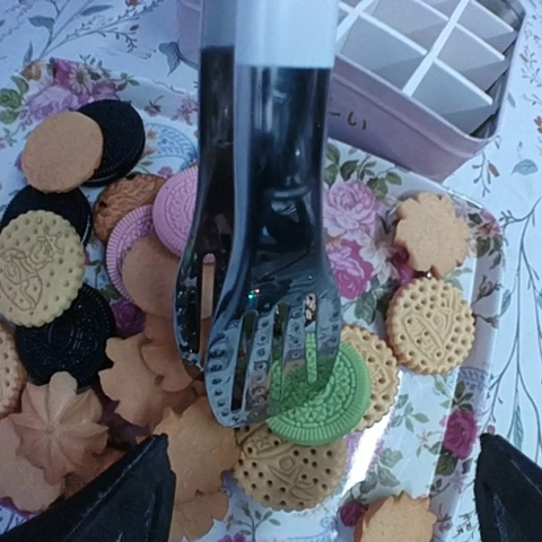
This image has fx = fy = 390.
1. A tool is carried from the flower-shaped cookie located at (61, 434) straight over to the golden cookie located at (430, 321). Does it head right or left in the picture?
right
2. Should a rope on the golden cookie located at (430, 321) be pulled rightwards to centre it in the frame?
no
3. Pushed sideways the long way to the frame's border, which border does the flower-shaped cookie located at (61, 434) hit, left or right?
right
